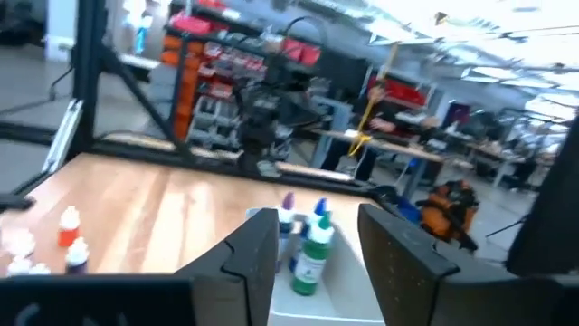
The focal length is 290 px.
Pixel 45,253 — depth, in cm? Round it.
Pixel 45,253 has a depth from the camera of 34 centimetres.
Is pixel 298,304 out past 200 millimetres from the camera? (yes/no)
yes
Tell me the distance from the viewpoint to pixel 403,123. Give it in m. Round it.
Seen from the camera, pixel 403,123 lies at a depth of 4.18 metres.
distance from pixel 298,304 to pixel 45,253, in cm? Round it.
Pixel 45,253 lies at a distance from pixel 298,304 of about 31 centimetres.
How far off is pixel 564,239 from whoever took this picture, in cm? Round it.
Along the camera's viewing axis, pixel 564,239 is 224 centimetres out.
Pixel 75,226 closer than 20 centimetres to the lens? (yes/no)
no
